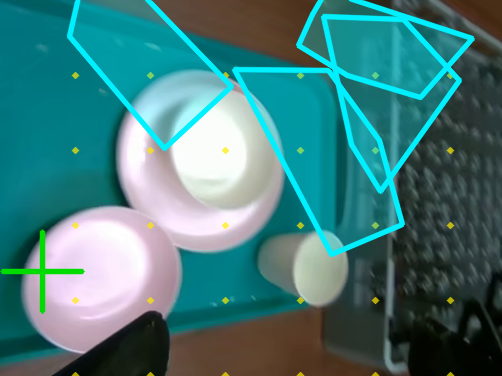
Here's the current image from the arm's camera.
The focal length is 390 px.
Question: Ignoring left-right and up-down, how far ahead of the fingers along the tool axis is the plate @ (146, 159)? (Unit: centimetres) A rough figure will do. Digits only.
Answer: 28

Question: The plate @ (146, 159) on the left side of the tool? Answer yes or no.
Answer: yes

